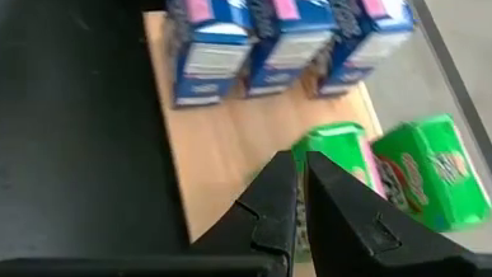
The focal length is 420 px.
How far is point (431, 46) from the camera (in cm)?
171.3
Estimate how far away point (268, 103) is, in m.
0.383
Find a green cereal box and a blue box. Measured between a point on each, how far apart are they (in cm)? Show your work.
Green cereal box: at (430, 179), depth ~ 26.4 cm
Blue box: at (207, 28), depth ~ 24.7 cm
Offset across the image ~ 16.8 cm
Depth offset = 26.4 - 24.7 = 1.7 cm
Straight-line distance = sqrt(offset across the image**2 + depth offset**2) = sqrt(16.8**2 + 1.7**2) = 16.9 cm
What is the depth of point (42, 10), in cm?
39.5
